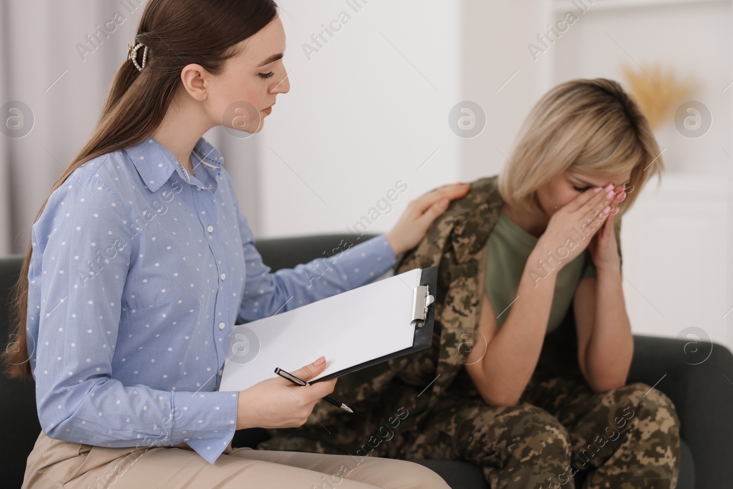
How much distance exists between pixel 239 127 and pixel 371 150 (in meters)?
2.12

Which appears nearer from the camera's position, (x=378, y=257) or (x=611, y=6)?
(x=378, y=257)

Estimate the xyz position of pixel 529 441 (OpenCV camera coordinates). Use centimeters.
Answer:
(27, 33, 136)

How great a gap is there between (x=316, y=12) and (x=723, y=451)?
7.91 feet

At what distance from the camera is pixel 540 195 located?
5.27 ft

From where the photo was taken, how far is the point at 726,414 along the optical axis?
1646 millimetres

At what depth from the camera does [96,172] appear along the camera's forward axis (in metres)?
1.09

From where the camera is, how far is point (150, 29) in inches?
46.5

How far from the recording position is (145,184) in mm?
1143

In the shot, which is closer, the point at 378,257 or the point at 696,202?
the point at 378,257

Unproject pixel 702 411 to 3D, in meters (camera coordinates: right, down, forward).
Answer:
(0.68, 0.34, 1.65)

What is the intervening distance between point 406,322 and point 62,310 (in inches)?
17.8

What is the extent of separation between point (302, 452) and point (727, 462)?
2.94 ft

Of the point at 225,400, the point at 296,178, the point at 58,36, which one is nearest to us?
the point at 225,400

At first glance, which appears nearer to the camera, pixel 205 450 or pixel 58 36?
pixel 205 450

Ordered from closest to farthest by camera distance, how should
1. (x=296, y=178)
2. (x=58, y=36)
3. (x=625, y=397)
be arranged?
(x=625, y=397)
(x=58, y=36)
(x=296, y=178)

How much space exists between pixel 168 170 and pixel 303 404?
391mm

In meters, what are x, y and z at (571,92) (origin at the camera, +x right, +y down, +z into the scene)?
(0.40, -0.30, 1.58)

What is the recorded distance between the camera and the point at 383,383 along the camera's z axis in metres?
1.57

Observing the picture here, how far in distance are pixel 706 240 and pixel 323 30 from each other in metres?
1.72

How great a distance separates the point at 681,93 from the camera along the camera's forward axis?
319 centimetres

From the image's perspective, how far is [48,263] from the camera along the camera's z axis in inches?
40.8

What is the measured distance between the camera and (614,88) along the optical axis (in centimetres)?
159
